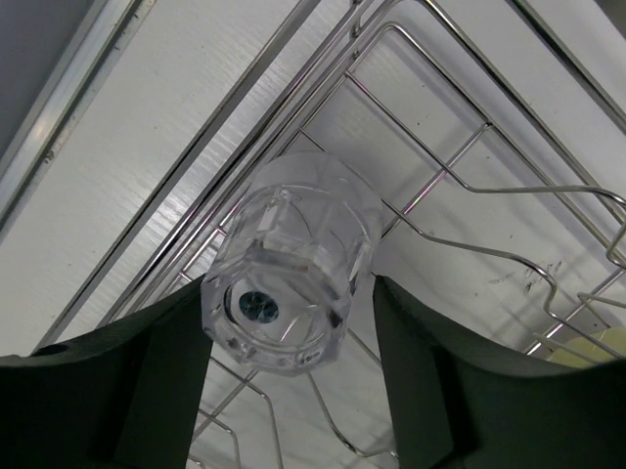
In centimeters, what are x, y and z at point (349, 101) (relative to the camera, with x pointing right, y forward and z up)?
(1.9, 18.9, 6.7)

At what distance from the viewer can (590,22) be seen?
0.595ft

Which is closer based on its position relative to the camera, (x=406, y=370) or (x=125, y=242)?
(x=406, y=370)

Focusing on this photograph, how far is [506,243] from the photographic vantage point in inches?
8.46

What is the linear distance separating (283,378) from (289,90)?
167mm

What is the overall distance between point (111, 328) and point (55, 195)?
14.1cm

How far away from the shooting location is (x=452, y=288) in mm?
222

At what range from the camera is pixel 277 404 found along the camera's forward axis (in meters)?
0.24

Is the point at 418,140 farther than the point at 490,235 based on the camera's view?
No

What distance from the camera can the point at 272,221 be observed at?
12.9 cm

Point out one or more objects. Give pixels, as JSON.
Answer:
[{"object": "clear glass tumbler", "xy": [293, 244]}]

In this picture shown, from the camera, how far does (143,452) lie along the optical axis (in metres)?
0.09

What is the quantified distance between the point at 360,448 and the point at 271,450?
0.06 m

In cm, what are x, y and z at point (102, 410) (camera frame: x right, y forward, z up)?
(-3.8, 6.8, -3.1)

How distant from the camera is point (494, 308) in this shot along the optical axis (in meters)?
0.23

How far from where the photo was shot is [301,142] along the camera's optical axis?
0.19 meters

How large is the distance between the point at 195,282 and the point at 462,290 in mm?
158

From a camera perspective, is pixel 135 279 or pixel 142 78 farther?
pixel 135 279
